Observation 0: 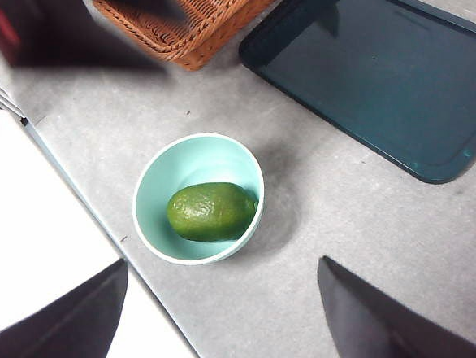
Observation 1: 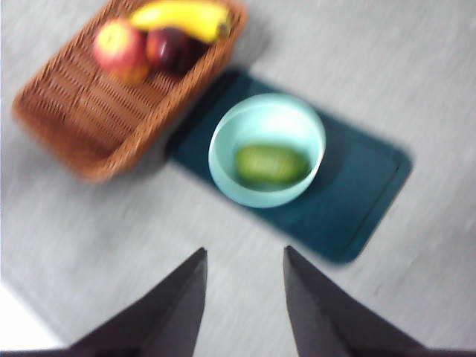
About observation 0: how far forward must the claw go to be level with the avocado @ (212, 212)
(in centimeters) Around 17.3cm
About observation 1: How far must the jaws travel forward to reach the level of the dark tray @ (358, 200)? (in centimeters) Around 23.3cm
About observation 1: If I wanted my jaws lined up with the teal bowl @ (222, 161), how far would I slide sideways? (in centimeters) Left: 2.4cm
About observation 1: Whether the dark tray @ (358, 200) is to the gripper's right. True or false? True
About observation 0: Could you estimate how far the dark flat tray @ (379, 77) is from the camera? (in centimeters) Around 36.8cm
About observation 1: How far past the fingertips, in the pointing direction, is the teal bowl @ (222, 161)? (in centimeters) Around 25.0cm
